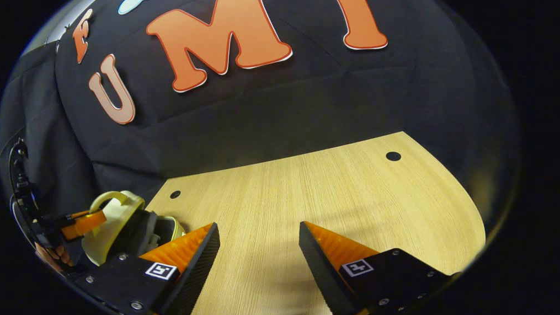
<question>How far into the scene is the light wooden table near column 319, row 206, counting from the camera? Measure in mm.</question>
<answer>It's about 437 mm away.</answer>
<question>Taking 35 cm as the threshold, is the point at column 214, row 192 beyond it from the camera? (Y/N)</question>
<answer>Y</answer>
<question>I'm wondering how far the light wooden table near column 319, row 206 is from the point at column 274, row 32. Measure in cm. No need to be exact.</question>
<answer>About 51 cm.</answer>
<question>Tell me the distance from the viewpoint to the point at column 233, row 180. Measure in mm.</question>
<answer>614 mm from the camera.</answer>
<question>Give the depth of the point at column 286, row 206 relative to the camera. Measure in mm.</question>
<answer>Its depth is about 466 mm.</answer>
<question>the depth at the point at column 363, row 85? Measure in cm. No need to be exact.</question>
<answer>Estimated at 45 cm.</answer>
